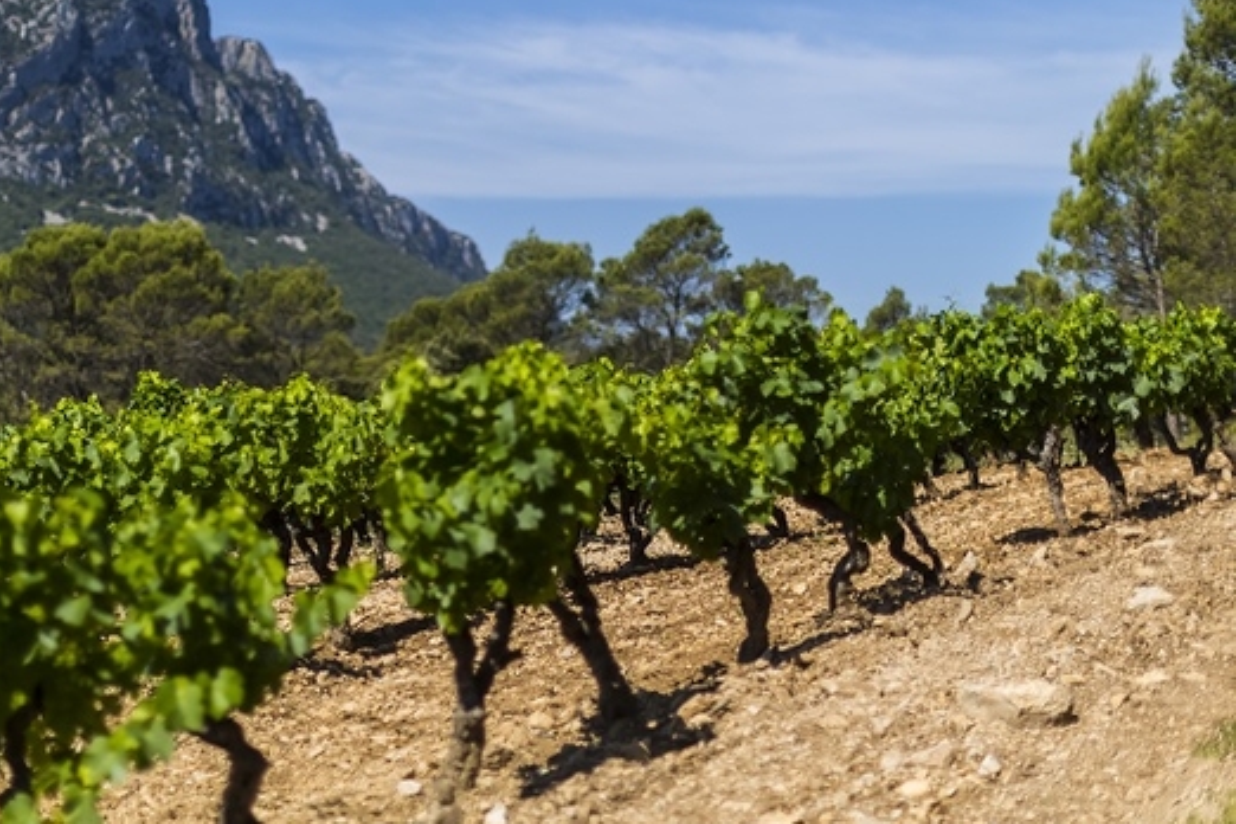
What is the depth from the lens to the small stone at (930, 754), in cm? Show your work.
Opposite edges: (912, 765), (955, 746)
Real size across the view: about 35.5 cm
Size in pixels = sqrt((955 - 912)^2 + (765 - 746)^2) = 47 px
Focal length: about 1510 px
Distance from the camera = focal length * real size / size in pixels = 1510 * 35.5 / 47 = 1140.5 cm
